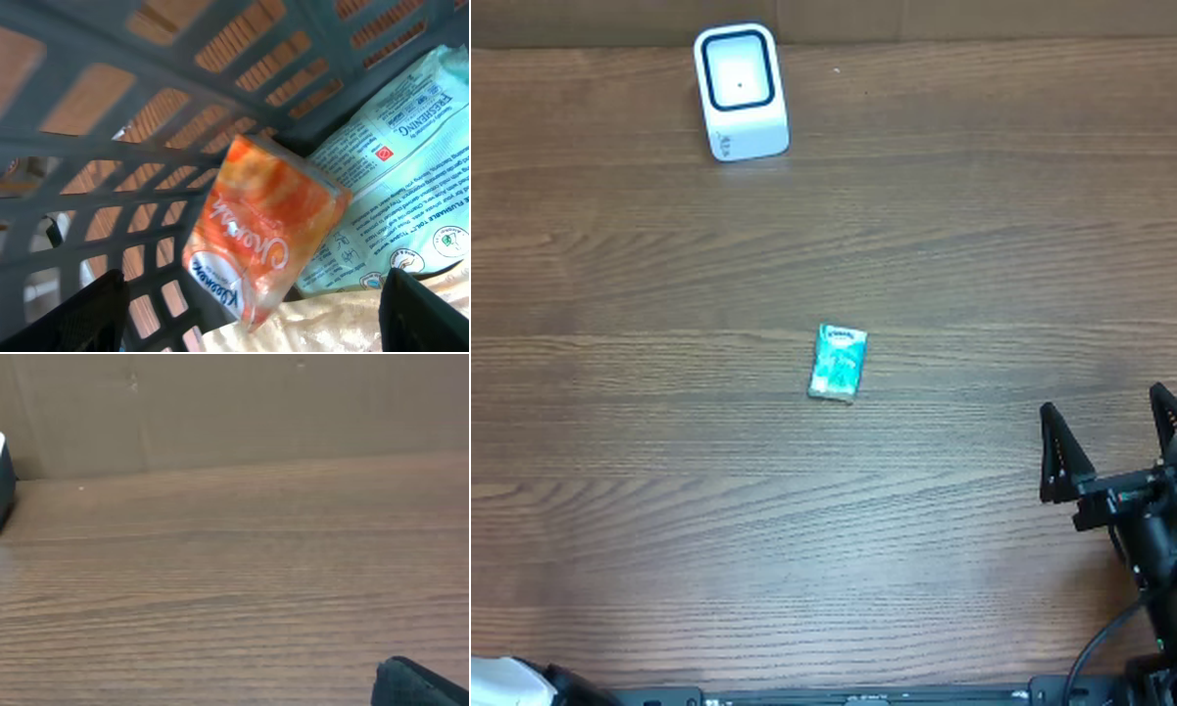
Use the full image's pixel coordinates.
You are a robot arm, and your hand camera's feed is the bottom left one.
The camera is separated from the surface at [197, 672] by 34.7 cm.
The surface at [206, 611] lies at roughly 40.2 cm from the camera.
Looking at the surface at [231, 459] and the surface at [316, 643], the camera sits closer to the surface at [316, 643].
